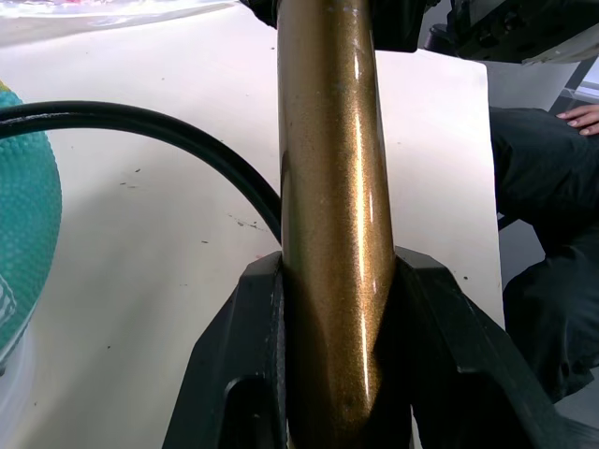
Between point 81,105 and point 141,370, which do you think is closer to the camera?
point 81,105

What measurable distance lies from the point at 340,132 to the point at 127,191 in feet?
0.615

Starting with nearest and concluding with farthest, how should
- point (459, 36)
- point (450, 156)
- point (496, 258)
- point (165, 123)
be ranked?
1. point (165, 123)
2. point (459, 36)
3. point (496, 258)
4. point (450, 156)

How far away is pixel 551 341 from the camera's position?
0.497 m

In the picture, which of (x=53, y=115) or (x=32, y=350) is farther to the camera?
(x=32, y=350)

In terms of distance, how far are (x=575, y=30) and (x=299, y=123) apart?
0.093 meters

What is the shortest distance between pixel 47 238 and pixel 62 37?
0.373m

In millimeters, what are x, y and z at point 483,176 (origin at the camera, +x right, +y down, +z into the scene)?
(153, -41, 306)

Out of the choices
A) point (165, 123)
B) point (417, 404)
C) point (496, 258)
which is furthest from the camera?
point (496, 258)

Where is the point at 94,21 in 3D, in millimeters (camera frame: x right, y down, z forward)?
(-230, -229, 405)

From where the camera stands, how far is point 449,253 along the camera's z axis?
233mm

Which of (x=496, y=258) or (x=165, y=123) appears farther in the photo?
(x=496, y=258)

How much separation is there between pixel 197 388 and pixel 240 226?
16.5 centimetres

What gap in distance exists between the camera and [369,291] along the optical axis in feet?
0.232

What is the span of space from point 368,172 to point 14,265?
0.350 ft

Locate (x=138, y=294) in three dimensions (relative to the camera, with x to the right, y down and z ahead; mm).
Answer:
(-78, 33, 176)

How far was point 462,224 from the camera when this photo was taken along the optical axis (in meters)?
0.256

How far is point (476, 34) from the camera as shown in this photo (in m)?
0.120

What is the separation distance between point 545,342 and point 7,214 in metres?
0.600

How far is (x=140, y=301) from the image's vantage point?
17.3cm

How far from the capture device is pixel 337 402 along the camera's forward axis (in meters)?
0.066

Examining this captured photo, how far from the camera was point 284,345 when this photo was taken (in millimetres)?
72

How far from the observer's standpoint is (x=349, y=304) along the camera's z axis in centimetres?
6.9
